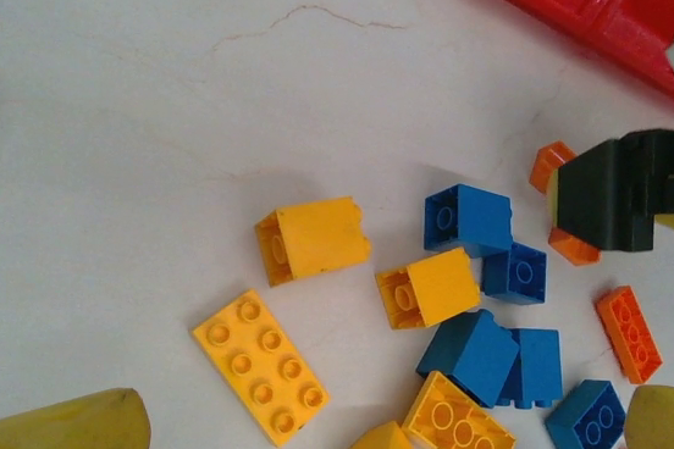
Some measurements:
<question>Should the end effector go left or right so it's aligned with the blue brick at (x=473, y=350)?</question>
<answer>The answer is right.</answer>
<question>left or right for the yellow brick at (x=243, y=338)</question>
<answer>Left, that's it.</answer>
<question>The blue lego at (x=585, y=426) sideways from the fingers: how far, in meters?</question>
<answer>I'd say 0.123m right.</answer>
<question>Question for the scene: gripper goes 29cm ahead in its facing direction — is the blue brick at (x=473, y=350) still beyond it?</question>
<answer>no</answer>
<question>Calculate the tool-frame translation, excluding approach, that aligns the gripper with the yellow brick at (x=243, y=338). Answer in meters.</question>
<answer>The gripper should go 0.060m left and 0.059m down.</answer>
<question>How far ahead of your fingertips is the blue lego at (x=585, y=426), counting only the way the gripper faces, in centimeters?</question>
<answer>Looks like 14.1cm.</answer>
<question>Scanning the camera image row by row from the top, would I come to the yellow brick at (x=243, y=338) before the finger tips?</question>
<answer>Yes.</answer>
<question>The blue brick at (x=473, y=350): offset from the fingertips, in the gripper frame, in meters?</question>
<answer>You'd move 0.046m right, 0.086m down and 0.124m forward.</answer>
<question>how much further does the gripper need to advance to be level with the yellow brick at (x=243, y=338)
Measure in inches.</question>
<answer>Something like 3.8in.</answer>
